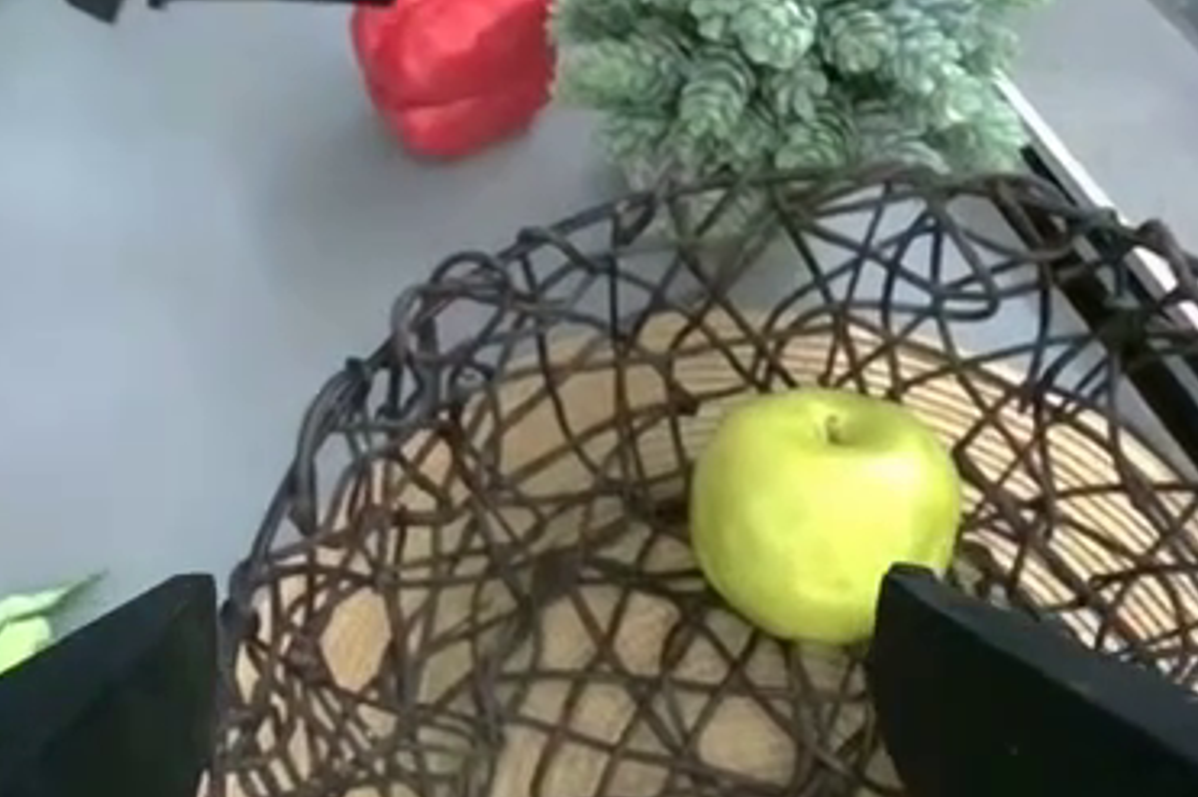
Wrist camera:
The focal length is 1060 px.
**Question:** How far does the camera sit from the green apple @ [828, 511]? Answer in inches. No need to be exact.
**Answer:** 11 inches

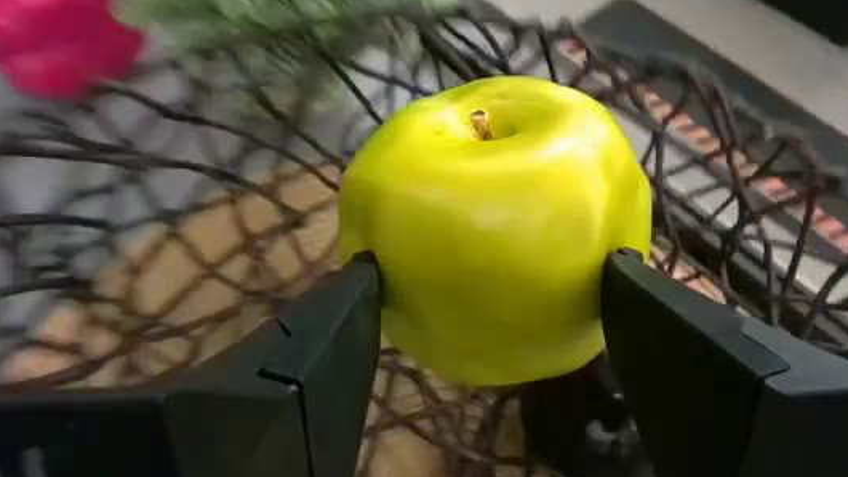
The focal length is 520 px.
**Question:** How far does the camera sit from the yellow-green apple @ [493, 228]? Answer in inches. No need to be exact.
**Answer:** 4 inches

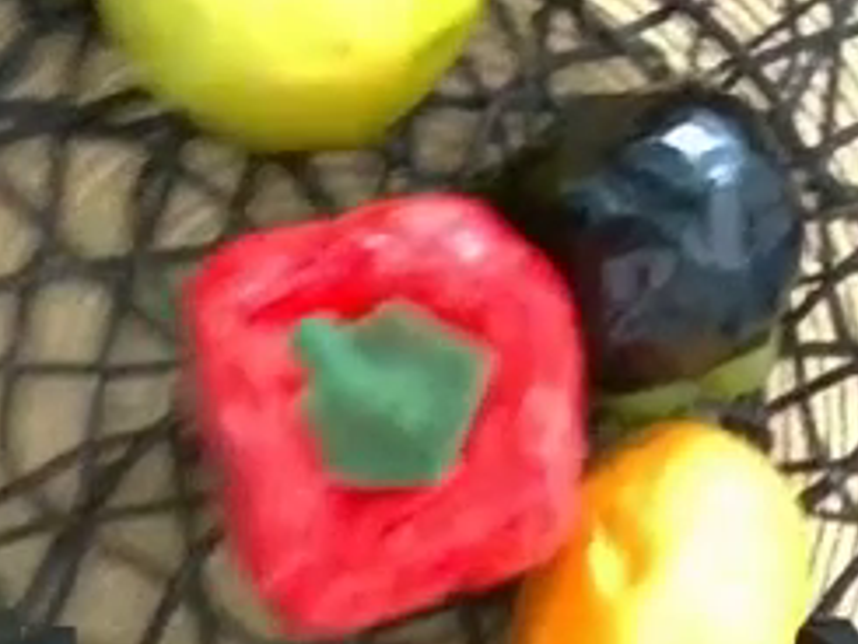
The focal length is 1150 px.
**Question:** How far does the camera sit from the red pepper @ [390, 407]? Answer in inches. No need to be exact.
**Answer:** 7 inches

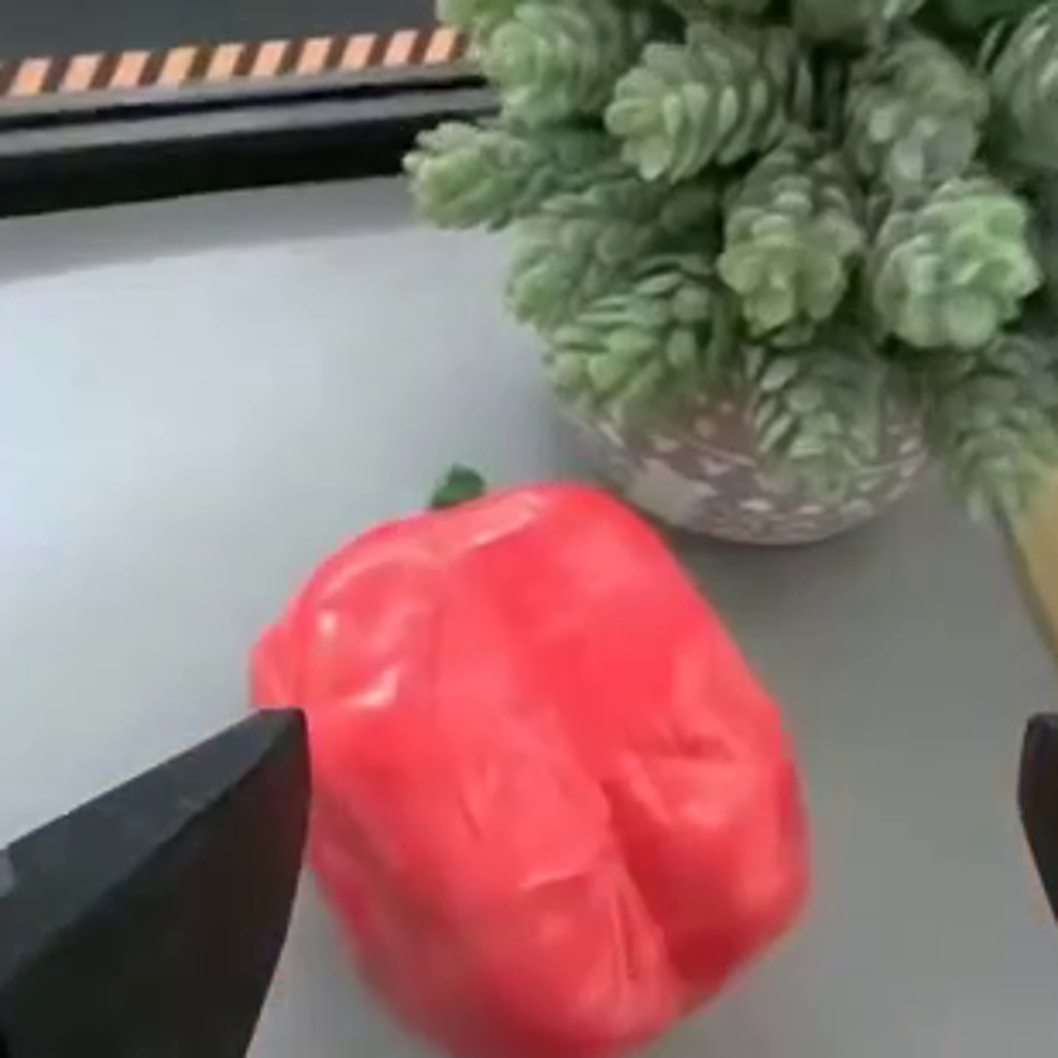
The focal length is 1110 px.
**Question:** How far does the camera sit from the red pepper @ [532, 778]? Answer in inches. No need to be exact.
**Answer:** 6 inches

